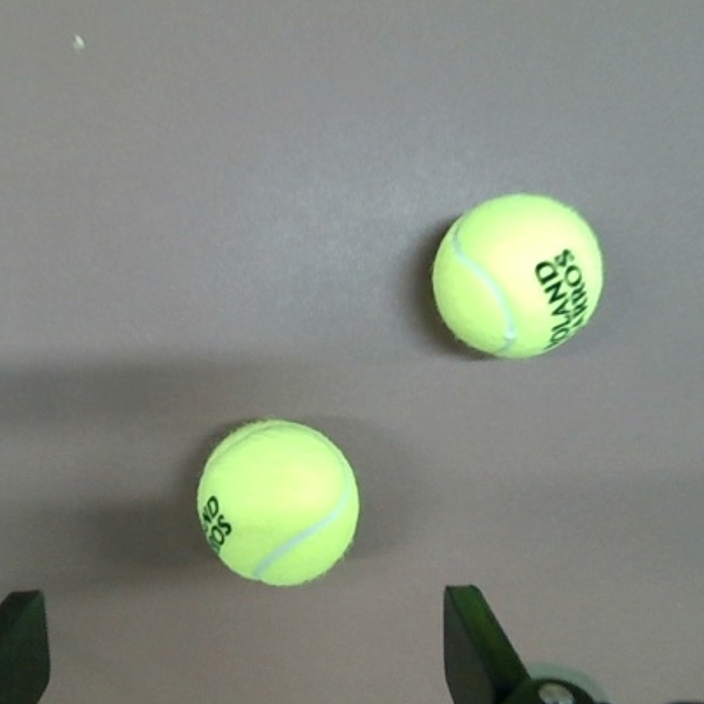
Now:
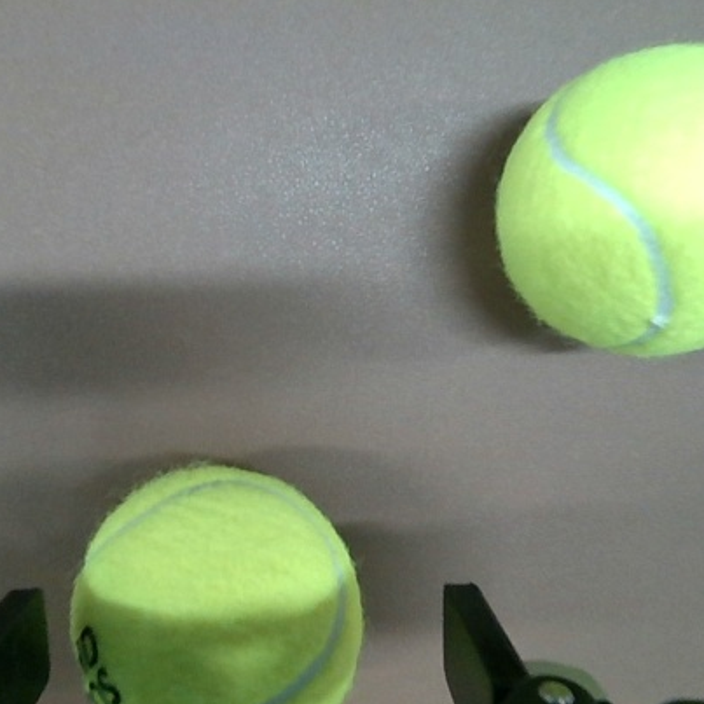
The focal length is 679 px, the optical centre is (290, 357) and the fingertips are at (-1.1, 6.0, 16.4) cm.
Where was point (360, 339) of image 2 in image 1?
[360, 352]
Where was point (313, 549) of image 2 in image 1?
[330, 458]
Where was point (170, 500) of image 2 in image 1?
[254, 433]
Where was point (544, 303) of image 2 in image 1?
[456, 327]
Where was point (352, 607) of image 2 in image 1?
[350, 490]
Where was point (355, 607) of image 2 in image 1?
[352, 491]
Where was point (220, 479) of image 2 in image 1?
[280, 424]
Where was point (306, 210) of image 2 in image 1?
[328, 276]
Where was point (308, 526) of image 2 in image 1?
[328, 448]
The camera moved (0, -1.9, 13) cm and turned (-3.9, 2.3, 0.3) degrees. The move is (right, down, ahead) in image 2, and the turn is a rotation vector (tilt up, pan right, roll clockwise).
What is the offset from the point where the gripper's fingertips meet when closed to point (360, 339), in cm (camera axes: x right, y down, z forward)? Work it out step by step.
Match in image 1: (360, 352)
Lens distortion: small
With the camera's turn undone = (360, 352) rotated by (3.9, -2.3, -0.3) degrees = (333, 305)
Shift in y = 305 - 339 = -34 px
Pixels from centre = 305 - 357 = -52 px
Depth = (focal length × move down - pixels from centre × move ahead) / shift = (679 × (-1.9) - (-52) × 13) / (-34) = (-1290.1 - (-676)) / (-34) = -614.1 / (-34) = 18.1 cm
Right of the camera = (x - centre x) × depth / focal length = (360 - 290) × 18.1 / 679 = 1.9 cm
Down from the camera = (y - centre y) × depth / focal length = (339 - 357) × 18.1 / 679 = -0.5 cm
Offset = (right, down, depth) - fingertips = (1.9, -0.5, 18.1) - (-1.1, 6.0, 16.4) = (3.0, -6.5, 1.7) cm
Between the fingers? no
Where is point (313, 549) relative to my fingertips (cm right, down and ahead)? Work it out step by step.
Match in image 1: (330, 458)
Lens distortion: small
With the camera's turn undone = (330, 458) rotated by (3.9, -2.3, -0.3) degrees = (303, 411)
Shift in y = 411 - 549 = -138 px
Pixels from centre = 411 - 357 = 54 px
Depth = (focal length × move down - pixels from centre × move ahead) / shift = (679 × (-1.9) - 54 × 13) / (-138) = (-1290.1 - 702) / (-138) = -1992.1 / (-138) = 14.4 cm
Right of the camera = (x - centre x) × depth / focal length = (313 - 290) × 14.4 / 679 = 0.5 cm
Down from the camera = (y - centre y) × depth / focal length = (549 - 357) × 14.4 / 679 = 4.1 cm
Offset = (right, down, depth) - fingertips = (0.5, 4.1, 14.4) - (-1.1, 6.0, 16.4) = (1.6, -1.9, -2.0) cm
Between the fingers? no
